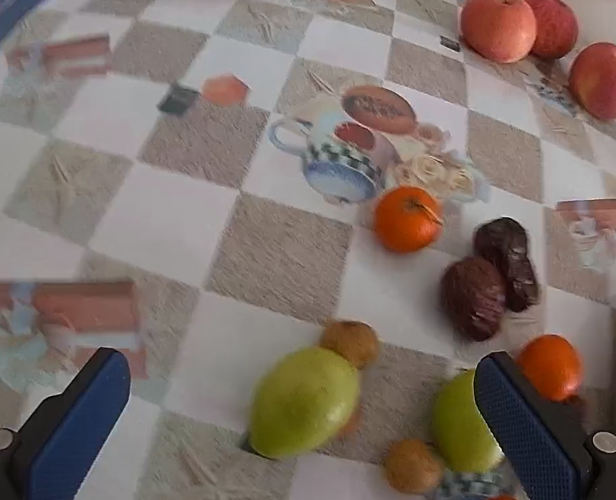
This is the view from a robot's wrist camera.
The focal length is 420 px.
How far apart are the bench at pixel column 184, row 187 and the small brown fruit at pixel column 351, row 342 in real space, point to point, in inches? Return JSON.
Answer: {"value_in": 4.9}
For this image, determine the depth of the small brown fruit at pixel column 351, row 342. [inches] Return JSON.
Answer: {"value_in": 7.2}
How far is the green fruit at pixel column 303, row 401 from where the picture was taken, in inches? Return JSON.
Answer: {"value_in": 6.0}
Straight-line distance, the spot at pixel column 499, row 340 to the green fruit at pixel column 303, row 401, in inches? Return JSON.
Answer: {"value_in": 5.1}
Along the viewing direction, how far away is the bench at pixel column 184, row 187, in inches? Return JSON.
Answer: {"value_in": 8.8}
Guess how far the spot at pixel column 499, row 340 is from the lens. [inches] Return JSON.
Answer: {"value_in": 8.5}
